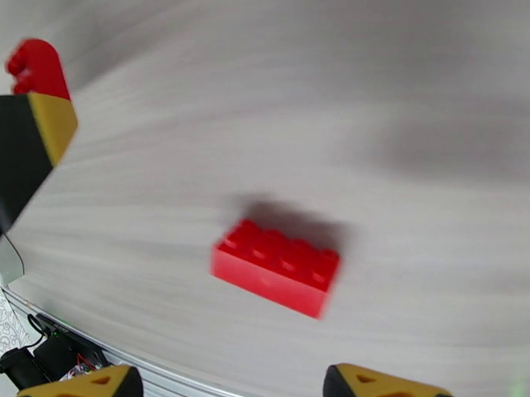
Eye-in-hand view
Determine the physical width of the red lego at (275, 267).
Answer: 3.5 cm.
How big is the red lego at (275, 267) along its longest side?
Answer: 6.1 cm.
